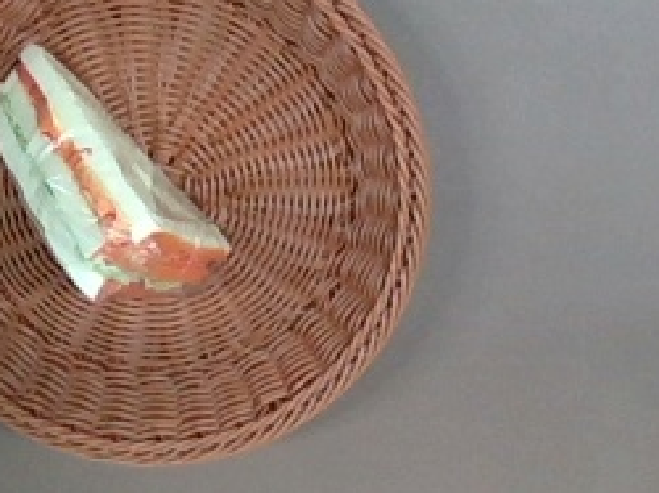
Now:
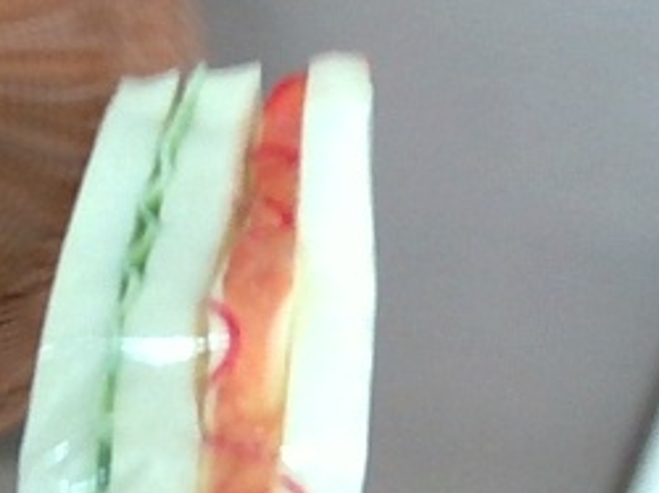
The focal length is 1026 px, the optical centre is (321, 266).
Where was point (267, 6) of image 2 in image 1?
[442, 59]
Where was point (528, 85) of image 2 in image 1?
[633, 67]
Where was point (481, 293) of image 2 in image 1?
[632, 218]
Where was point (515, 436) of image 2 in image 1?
out of view
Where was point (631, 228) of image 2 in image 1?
out of view
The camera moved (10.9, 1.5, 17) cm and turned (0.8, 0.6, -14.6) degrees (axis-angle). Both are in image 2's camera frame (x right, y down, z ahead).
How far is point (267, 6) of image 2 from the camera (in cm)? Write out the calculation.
Match in image 1: (442, 59)
Lens distortion: small
Without the rotation = (442, 59) rotated by (-0.8, -0.6, 14.6) degrees = (477, 110)
Shift in x = 477 − 267 = 210 px
Pixels from centre = 477 − 321 = 156 px
Depth = (focal length × move right − pixels from centre × move ahead) / shift = (1026 × 10.9 − 156 × 17) / 210 = (11183.4 − 2652) / 210 = 8531.4 / 210 = 40.6 cm
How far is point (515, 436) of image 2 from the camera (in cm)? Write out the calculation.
Match in image 1: out of view, so can't triangulate
Depth ≈ 43.5 cm
